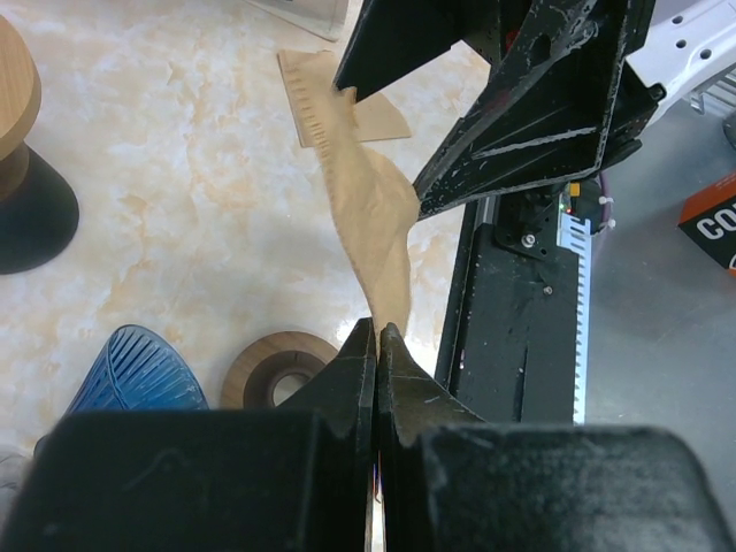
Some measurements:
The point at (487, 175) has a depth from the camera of 186 mm.
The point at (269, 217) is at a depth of 388 mm.
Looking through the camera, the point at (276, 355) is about 335 mm away.
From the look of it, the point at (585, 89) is 161 mm from the camera.
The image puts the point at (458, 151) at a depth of 168 mm.
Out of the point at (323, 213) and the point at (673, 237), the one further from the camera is the point at (673, 237).
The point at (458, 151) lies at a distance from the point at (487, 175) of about 24 mm.
